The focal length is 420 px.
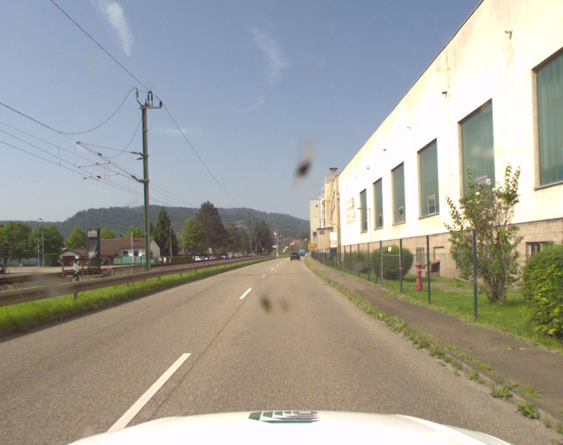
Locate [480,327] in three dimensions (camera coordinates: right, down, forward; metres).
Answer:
(3.66, 1.93, 7.72)

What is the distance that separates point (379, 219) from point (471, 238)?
26138 millimetres

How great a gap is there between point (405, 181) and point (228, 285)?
14.5m

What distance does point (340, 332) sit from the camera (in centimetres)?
799

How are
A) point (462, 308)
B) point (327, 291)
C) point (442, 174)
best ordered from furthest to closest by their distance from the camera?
1. point (442, 174)
2. point (327, 291)
3. point (462, 308)

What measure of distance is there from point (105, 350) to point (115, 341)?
79 cm

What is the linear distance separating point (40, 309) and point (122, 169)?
1801cm

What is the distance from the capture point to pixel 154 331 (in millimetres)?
8113

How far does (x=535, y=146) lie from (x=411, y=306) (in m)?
7.52

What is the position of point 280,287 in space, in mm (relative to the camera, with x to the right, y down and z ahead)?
(-66, 2872, 18473)

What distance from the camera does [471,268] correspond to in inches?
417

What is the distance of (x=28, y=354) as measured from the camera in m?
6.39

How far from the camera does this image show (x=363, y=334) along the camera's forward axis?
780 centimetres

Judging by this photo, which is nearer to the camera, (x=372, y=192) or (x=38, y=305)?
(x=38, y=305)

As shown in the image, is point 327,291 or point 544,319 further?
point 327,291

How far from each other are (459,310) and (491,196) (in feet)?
9.63

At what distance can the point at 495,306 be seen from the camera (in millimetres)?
9878

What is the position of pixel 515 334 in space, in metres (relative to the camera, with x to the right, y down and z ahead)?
(3.92, 1.86, 7.01)

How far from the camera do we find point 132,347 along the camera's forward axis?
267 inches

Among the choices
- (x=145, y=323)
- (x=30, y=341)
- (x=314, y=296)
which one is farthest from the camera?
(x=314, y=296)

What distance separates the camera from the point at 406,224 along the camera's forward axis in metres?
27.8

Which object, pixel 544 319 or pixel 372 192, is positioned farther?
pixel 372 192

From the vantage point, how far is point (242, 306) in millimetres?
12207
